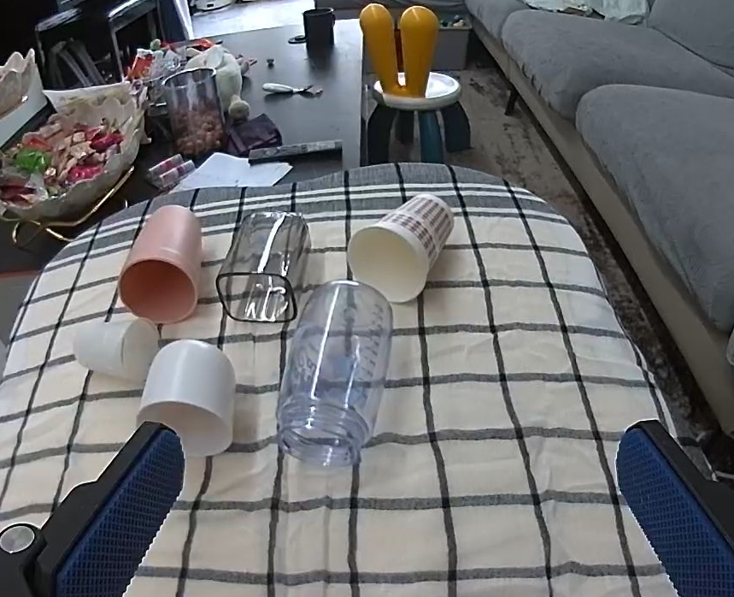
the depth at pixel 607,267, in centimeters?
118.1 cm
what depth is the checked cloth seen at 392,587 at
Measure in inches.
11.1 in
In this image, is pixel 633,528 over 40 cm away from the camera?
no
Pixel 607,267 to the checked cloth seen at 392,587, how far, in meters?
1.090 m
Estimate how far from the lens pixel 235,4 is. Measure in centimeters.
397.5 cm
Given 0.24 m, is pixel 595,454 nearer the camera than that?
no
